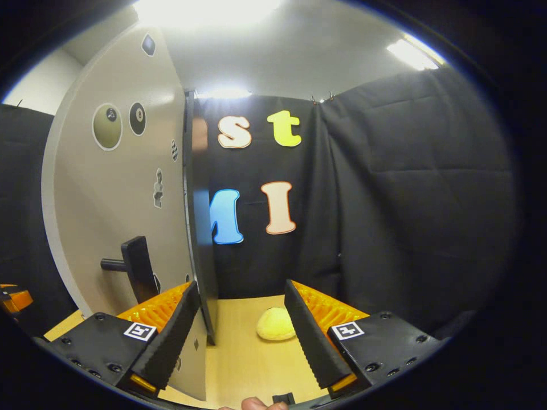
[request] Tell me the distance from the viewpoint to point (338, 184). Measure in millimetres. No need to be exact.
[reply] approximately 925 mm
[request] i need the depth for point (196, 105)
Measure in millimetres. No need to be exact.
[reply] approximately 390 mm
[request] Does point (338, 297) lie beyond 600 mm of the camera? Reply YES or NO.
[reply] YES
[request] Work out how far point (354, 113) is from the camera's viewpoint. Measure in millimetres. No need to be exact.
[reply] approximately 832 mm
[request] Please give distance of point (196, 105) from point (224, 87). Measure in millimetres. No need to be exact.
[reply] approximately 896 mm
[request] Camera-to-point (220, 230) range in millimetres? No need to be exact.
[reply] approximately 817 mm
